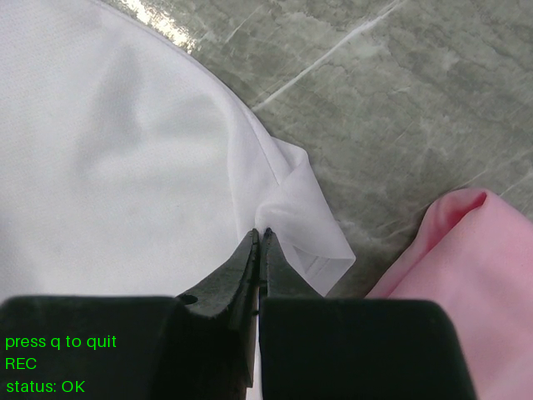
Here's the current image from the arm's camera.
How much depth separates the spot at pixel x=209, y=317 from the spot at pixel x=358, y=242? My estimate is 5.3 inches.
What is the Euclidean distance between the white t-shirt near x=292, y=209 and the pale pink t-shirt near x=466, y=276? I'd say 3.7 inches.
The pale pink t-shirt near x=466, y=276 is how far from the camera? About 6.4 inches.
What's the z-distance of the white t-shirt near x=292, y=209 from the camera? I'd estimate 6.1 inches.
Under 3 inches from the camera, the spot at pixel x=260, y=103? No
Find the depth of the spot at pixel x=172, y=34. I'd estimate 5.5 inches.
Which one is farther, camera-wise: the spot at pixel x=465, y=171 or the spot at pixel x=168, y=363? I'd go with the spot at pixel x=465, y=171.
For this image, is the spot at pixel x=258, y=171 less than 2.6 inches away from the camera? No
